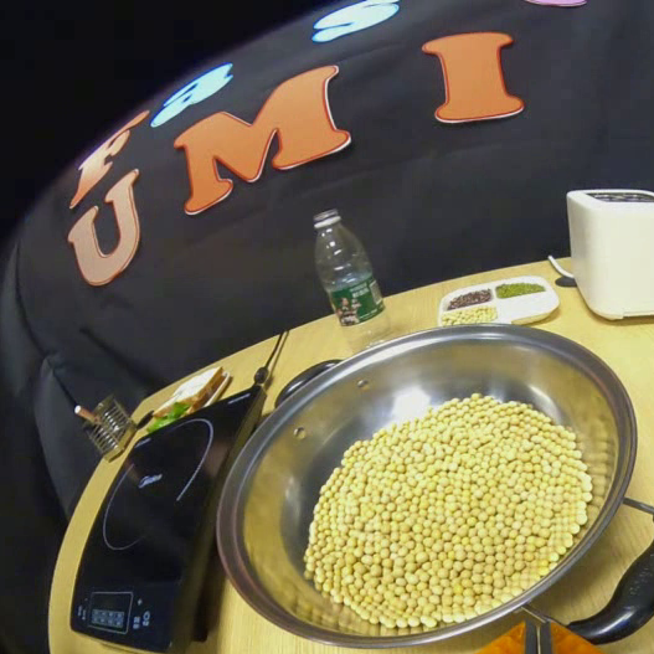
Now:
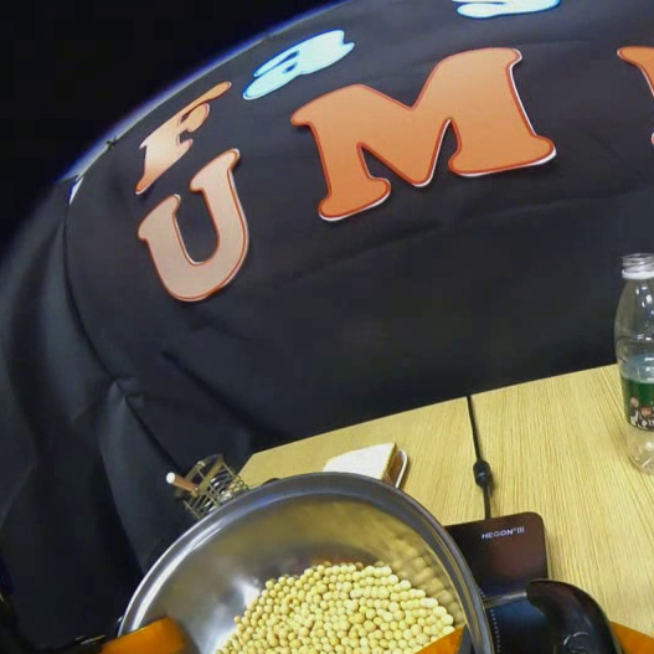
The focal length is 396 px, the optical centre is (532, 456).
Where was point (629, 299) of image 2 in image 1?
[320, 240]
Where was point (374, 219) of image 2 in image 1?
[221, 208]
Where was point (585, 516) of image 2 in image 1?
hidden
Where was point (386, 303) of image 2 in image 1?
[230, 268]
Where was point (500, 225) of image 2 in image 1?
[307, 199]
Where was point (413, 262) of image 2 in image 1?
[248, 235]
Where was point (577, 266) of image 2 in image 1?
[366, 221]
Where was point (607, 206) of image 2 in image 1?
[390, 171]
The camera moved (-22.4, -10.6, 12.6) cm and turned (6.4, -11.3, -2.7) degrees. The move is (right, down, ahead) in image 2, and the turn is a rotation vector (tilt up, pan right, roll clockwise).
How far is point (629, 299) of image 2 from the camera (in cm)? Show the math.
Same point in image 1: (320, 240)
Lens distortion: too large to triangulate
Depth by eye ≈ 26.5 cm
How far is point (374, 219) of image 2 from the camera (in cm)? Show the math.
Same point in image 1: (221, 208)
Lens distortion: too large to triangulate
Depth by eye ≈ 43.3 cm
